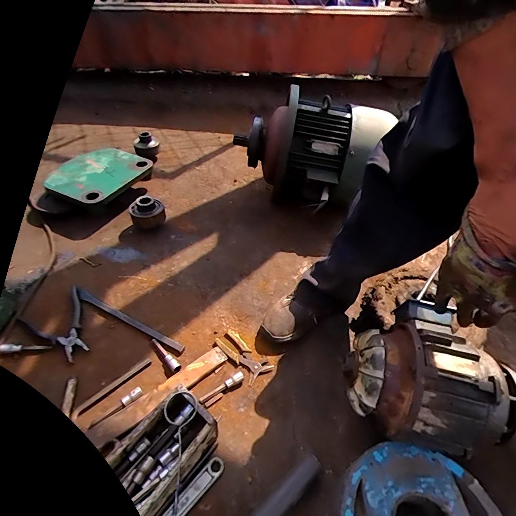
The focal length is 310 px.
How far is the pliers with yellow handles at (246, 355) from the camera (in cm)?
69.9
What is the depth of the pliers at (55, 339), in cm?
72.1
